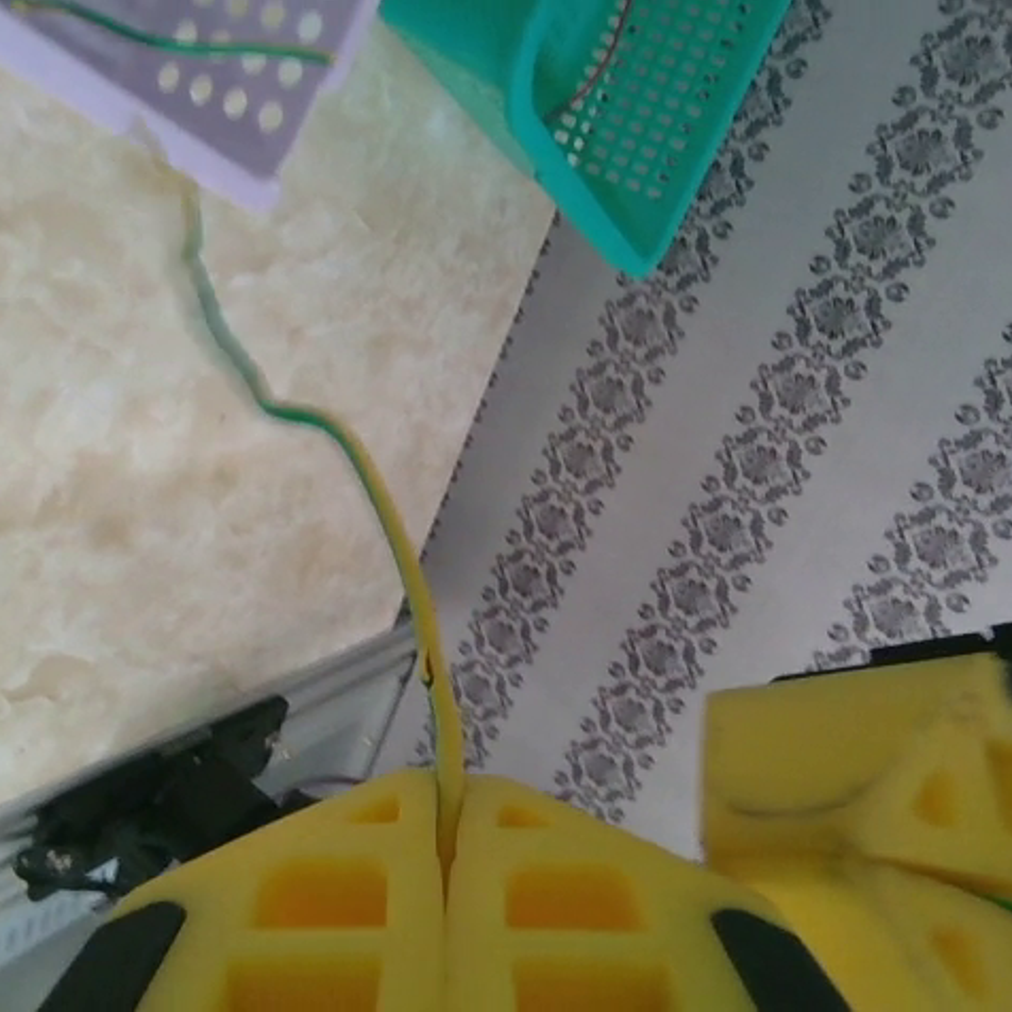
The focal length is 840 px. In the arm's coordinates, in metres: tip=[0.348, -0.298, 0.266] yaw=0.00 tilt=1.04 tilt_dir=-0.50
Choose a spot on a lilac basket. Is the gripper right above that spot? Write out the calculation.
Lilac basket: pixel (228, 117)
Going straight down, the gripper lands: left of the image
Error right in the image ~ 0.153 m
Error up in the image ~ -0.031 m
Image right, in the arm's axes = (cos(yaw), sin(yaw)) = (cos(0.00), sin(0.00)) = (1.000, 0.000)
Image up, in the arm's axes = (-sin(yaw), cos(yaw)) = (0.000, 1.000)
Move = error right * image right + error up * image up = 0.153 * (1.000, 0.000) + (-0.031) * (0.000, 1.000) = (0.153, -0.031) m
Target = tip + move = (0.348, -0.298) + (0.153, -0.031) = (0.501, -0.329) m
Distance to move = sqrt(0.153**2 + (-0.031)**2) = 0.156 m
Lined up (within 0.02 m)? 0.156 >= 0.02, so no
